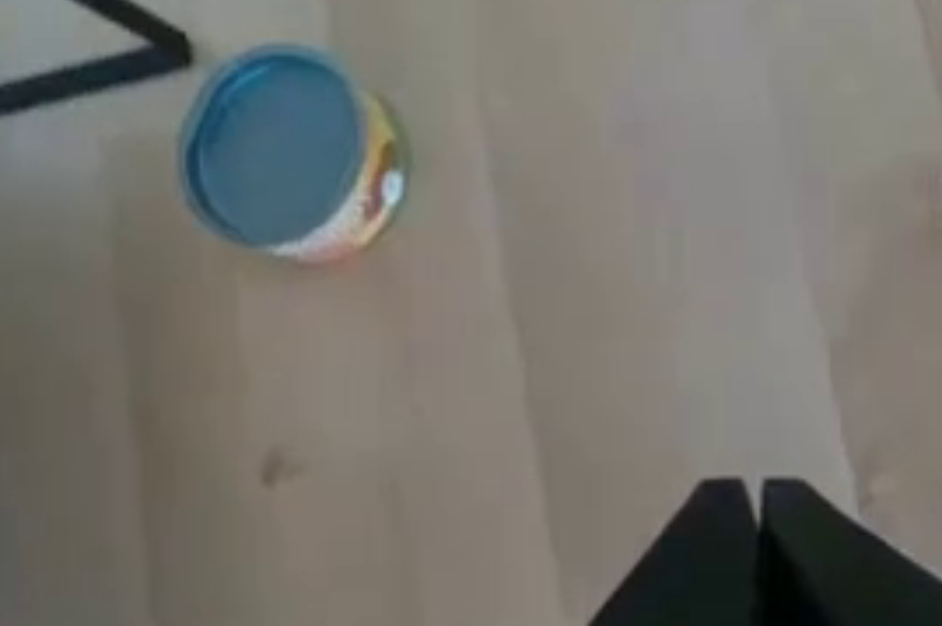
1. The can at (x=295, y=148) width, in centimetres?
7.1
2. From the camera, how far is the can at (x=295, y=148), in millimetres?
354
